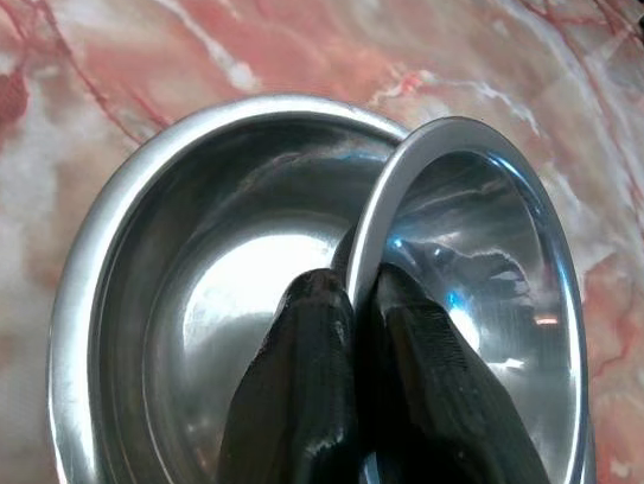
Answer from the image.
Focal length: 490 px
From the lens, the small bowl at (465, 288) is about 6.4in away.
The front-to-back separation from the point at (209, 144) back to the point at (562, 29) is 12.8in.
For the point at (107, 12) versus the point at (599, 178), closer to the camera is the point at (107, 12).
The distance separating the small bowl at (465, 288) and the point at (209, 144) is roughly 3.7in.
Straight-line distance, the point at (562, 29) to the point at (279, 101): 16.8in.
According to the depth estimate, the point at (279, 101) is 6.2in from the camera.
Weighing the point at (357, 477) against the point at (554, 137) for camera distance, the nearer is the point at (357, 477).
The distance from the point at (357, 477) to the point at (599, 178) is 14.3in.
